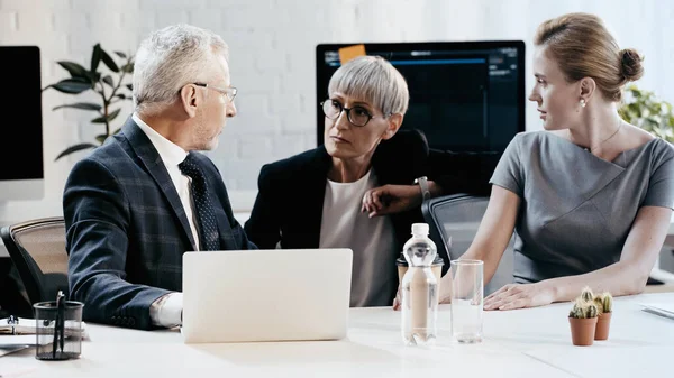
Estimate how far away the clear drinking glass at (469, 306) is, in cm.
278.2
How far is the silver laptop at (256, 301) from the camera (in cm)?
272.9
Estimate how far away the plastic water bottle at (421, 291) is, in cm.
276.1
